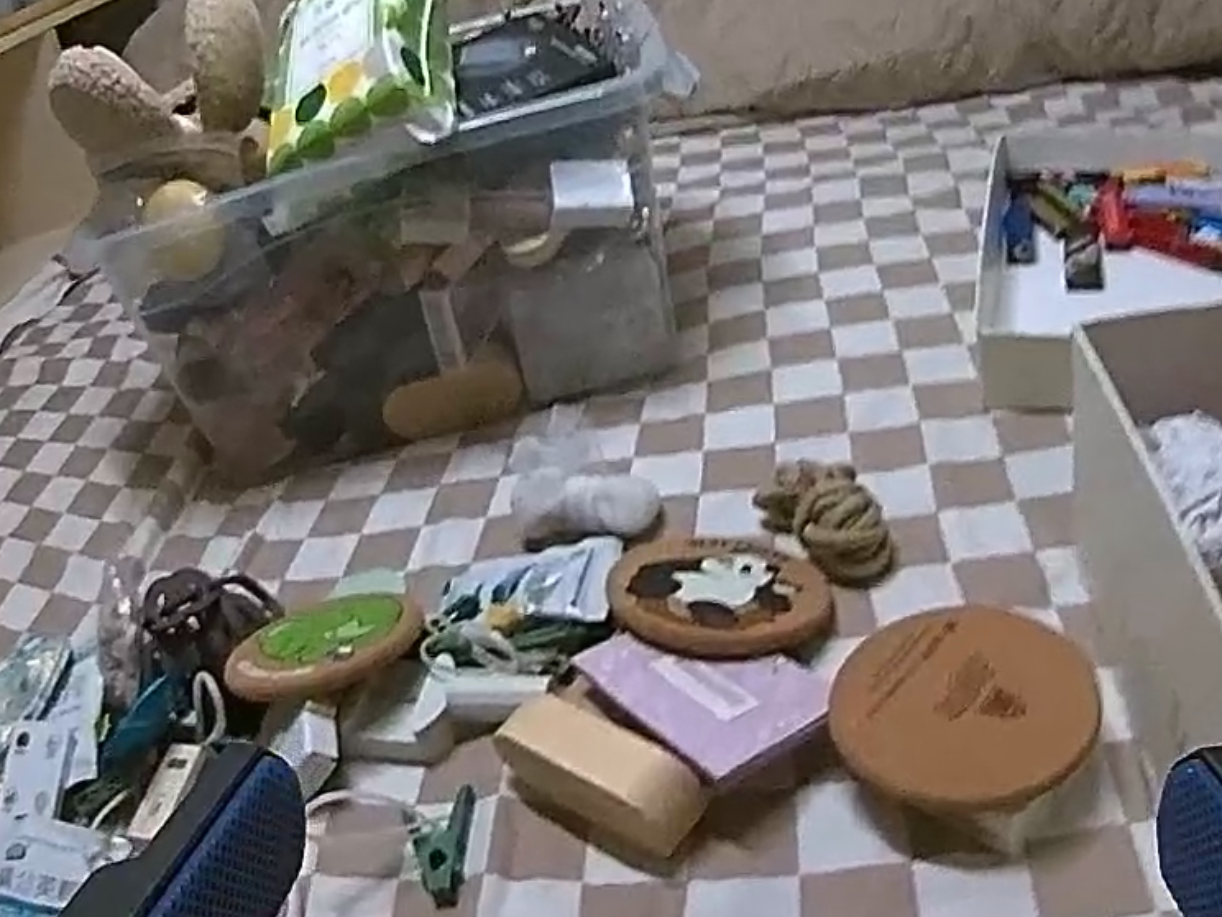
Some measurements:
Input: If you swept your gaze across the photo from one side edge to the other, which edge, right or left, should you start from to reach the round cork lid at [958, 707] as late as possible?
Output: left
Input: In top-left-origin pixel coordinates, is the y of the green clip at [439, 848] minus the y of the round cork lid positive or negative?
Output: positive
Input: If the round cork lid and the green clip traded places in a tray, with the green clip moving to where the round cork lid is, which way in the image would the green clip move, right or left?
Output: right
